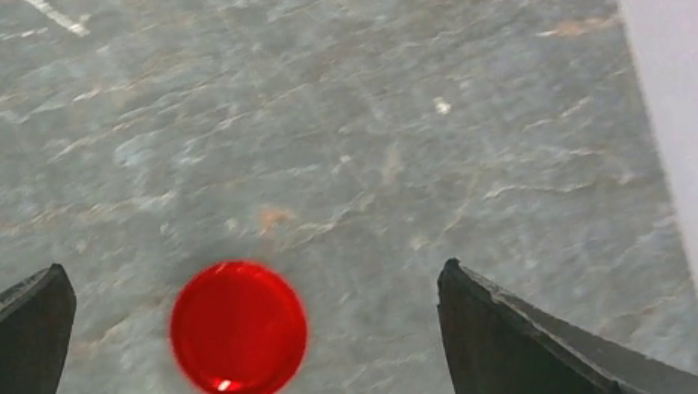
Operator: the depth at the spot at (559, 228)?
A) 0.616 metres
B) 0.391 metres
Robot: B
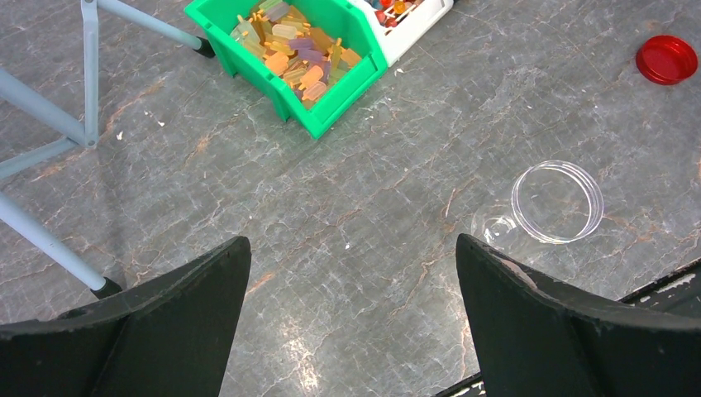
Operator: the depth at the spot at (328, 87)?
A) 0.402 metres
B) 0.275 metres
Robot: A
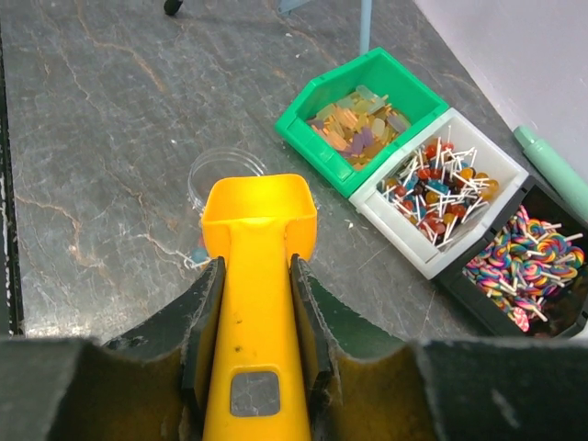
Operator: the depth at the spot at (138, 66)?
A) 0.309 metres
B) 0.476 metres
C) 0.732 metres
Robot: B
